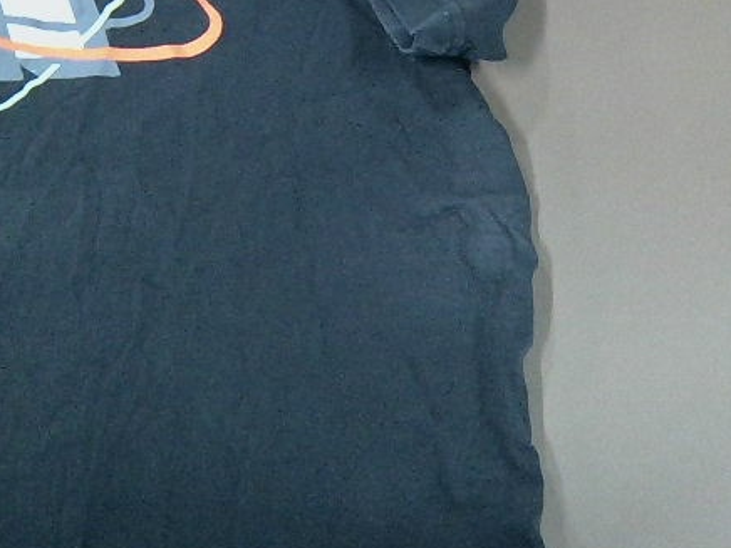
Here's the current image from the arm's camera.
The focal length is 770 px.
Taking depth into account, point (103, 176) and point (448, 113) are 6.5 in apart.
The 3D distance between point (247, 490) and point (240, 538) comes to 0.8 in.
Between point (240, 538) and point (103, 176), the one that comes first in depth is point (240, 538).
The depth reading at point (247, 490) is 12.6 in.
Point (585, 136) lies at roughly 13.9 in from the camera.
